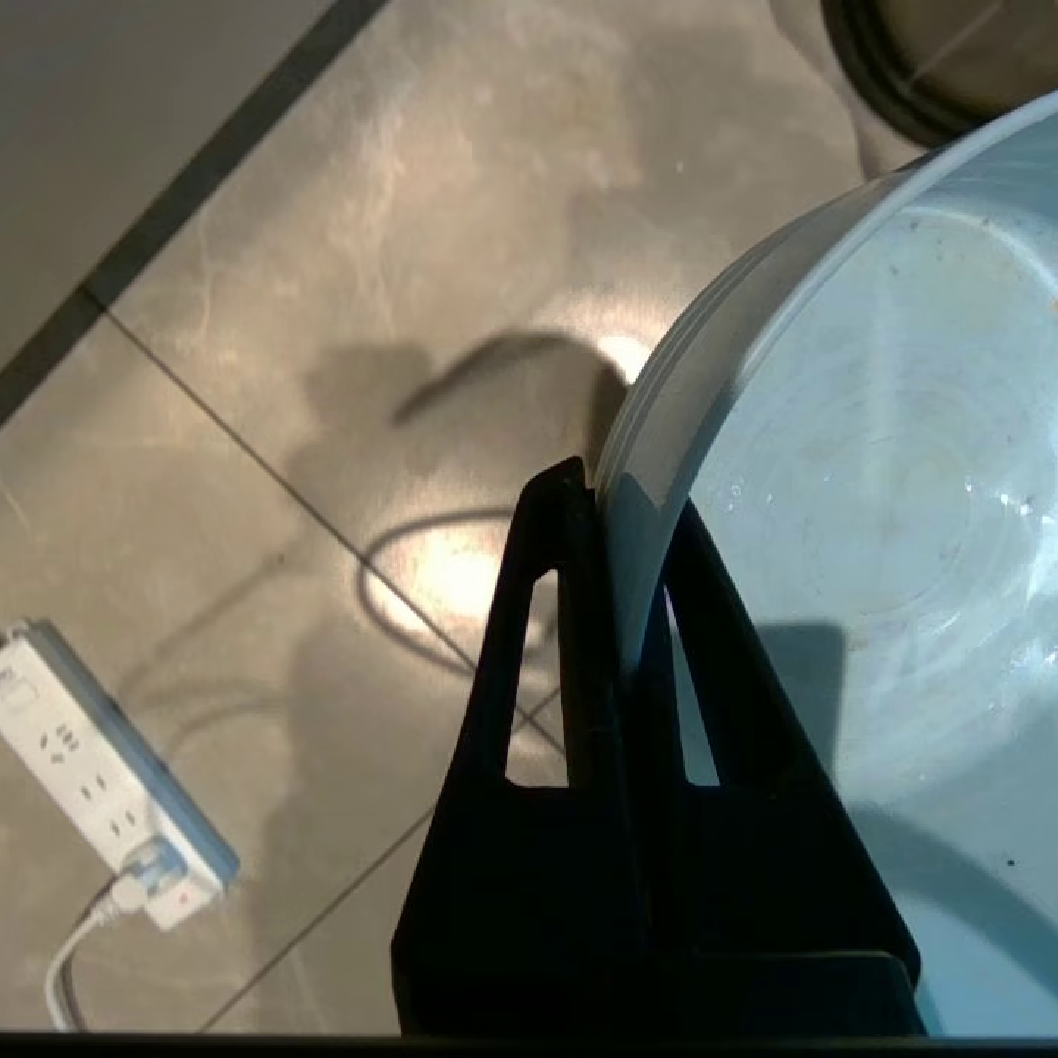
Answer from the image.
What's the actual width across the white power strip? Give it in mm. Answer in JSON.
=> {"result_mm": 66}
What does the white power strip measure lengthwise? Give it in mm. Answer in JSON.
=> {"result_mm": 213}
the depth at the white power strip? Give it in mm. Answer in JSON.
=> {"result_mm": 607}
